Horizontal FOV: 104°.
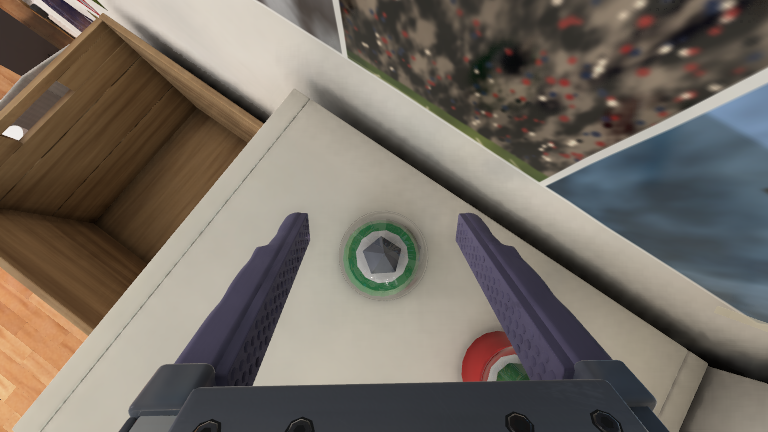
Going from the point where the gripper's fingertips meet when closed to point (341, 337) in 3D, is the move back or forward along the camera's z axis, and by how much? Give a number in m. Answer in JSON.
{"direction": "forward", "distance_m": 0.037}

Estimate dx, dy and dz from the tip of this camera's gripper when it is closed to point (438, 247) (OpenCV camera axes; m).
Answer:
(0.039, 0.017, 0.050)

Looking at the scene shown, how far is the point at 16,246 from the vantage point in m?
0.404

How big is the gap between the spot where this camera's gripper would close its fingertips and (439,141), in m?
0.076

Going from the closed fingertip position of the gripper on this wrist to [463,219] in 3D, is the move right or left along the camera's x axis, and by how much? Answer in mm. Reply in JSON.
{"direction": "right", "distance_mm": 41}

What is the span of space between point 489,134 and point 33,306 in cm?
196.1

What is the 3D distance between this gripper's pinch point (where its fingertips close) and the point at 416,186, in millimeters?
68

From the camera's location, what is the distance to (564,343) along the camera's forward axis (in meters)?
0.081

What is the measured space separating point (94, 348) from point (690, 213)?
1.099 ft

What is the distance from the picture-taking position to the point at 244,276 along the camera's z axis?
10.7 centimetres

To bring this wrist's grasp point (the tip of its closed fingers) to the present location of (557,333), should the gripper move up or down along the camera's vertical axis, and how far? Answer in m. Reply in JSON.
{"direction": "down", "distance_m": 0.027}

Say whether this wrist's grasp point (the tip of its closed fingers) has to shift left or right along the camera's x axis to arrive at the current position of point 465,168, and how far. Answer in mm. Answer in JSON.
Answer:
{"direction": "right", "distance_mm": 58}

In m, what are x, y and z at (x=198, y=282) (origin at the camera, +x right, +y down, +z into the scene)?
(-0.127, 0.045, 0.208)

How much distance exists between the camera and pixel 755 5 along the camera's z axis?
0.214 ft

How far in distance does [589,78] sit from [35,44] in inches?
87.09

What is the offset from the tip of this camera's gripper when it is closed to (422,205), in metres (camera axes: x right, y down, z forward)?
(0.028, -0.014, 0.055)

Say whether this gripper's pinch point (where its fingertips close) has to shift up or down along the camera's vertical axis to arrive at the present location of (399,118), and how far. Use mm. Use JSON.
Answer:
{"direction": "up", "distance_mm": 73}

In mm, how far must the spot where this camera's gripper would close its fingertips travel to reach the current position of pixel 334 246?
61

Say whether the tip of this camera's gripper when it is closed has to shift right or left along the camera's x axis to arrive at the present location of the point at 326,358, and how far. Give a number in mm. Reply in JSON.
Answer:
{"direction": "left", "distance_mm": 38}

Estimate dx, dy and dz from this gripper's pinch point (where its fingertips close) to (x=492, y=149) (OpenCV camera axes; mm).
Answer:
(62, -44, 5)
